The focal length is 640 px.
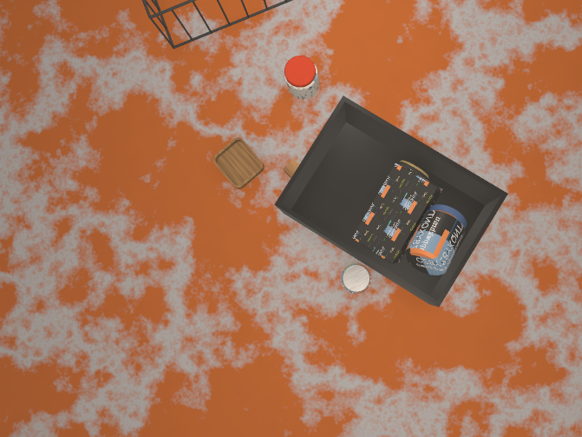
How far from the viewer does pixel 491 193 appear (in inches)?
50.21

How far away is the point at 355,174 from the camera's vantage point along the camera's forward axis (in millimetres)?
1442

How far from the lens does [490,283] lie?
1.391 m

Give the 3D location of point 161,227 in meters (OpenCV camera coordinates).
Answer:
(-0.294, 0.020, 1.479)

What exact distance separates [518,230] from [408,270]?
258mm

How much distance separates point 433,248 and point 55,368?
0.890 m

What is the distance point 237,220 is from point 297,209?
14.0 centimetres

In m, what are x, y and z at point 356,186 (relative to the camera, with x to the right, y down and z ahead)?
(0.148, -0.072, 1.439)

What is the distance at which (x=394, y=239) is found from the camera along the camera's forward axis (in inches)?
49.93

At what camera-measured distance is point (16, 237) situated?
1.512 m

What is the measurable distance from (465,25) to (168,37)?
2.254 feet

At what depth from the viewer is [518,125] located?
1.418 m

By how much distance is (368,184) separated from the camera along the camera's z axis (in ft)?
4.715

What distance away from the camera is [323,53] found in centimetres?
148.1

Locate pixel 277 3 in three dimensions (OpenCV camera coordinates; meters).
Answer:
(-0.032, -0.498, 1.497)

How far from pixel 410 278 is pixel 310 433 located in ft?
1.322

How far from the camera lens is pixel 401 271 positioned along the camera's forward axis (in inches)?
55.52

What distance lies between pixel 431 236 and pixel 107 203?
749 mm
